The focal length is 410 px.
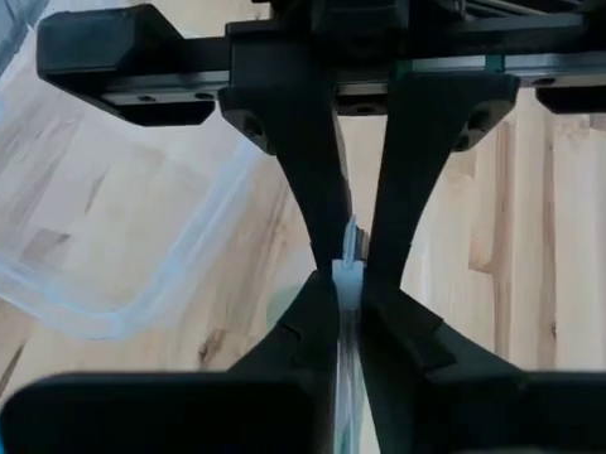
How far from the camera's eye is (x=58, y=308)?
1.107 feet

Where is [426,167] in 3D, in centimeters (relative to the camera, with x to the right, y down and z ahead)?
(3.1, -1.5, 10.3)

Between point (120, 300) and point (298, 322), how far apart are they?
313 millimetres

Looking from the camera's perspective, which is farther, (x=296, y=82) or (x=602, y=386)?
(x=296, y=82)

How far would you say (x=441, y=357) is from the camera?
0.206 ft

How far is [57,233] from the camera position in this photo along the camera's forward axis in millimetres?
360

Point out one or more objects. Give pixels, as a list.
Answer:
- wrapper [344, 303]

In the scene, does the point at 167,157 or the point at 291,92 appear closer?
the point at 291,92

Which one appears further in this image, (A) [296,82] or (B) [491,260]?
(B) [491,260]

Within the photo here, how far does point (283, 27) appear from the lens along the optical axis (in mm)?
102

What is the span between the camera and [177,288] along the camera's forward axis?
35.3 centimetres

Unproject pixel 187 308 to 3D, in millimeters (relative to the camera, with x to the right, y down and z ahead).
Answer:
(-98, 69, 348)

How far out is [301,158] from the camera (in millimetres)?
108

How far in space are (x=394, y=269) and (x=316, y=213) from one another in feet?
0.08

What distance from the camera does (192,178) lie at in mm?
391

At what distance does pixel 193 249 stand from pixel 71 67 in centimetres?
27.1

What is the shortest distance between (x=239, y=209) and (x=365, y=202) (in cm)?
12.2

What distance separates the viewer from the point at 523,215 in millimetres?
414
